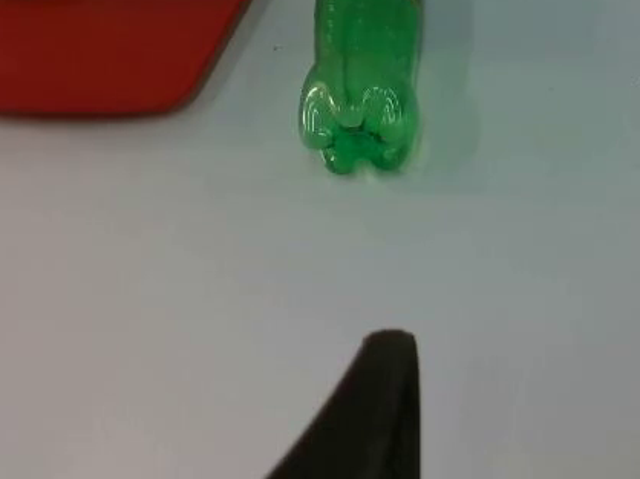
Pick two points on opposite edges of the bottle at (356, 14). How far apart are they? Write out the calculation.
Actual size ~ 5.8 cm
Edges: (316, 13), (420, 16)
Apparent size = sqrt((420 - 316)**2 + (16 - 13)**2) = 104 px
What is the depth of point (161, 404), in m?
0.42
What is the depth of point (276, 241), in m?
0.47
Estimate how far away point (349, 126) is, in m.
0.46
